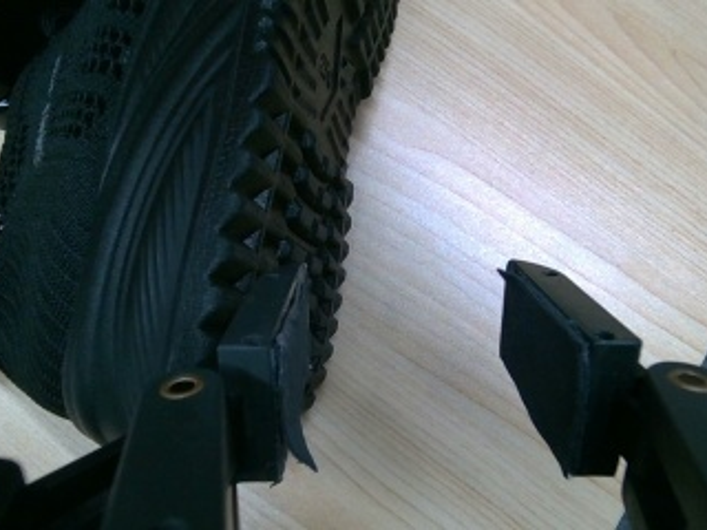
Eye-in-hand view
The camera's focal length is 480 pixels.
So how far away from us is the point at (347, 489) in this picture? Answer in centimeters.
16.4

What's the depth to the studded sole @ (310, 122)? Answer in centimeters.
12.8

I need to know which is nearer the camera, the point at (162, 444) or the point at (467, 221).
point at (162, 444)

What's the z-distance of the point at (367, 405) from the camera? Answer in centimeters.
17.1

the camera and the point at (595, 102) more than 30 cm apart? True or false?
False

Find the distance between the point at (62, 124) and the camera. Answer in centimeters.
11.6

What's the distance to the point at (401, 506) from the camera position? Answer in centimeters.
16.3

